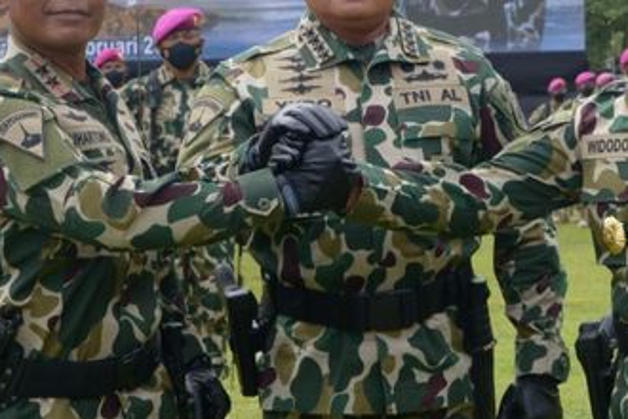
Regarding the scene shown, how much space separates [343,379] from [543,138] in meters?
0.76

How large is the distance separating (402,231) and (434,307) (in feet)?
1.02

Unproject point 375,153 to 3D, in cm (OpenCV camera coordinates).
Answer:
(16, -14, 410)

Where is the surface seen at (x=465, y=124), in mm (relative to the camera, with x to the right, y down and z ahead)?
(391, -218, 4156)

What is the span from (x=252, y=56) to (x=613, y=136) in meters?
1.07

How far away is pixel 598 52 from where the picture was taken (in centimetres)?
6160

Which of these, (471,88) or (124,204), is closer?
(124,204)

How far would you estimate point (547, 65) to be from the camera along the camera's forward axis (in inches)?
1014

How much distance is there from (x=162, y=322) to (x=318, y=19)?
89cm

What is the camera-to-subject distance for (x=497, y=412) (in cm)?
417

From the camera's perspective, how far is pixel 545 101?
25.2 m

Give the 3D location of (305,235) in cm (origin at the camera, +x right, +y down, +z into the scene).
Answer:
(-2, 6, 404)

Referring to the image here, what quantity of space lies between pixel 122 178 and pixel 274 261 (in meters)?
0.65

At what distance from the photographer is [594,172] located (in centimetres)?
378

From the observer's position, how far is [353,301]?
4.02 metres

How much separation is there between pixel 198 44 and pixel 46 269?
20.6 feet

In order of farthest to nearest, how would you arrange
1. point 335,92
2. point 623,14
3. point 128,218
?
point 623,14
point 335,92
point 128,218

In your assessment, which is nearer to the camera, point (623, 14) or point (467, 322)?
point (467, 322)

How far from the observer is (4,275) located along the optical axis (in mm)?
3711

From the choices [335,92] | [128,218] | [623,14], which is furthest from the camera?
[623,14]

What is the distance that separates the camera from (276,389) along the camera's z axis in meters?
4.05

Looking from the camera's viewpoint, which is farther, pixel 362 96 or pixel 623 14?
pixel 623 14

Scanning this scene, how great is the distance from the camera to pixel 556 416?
4.09 m
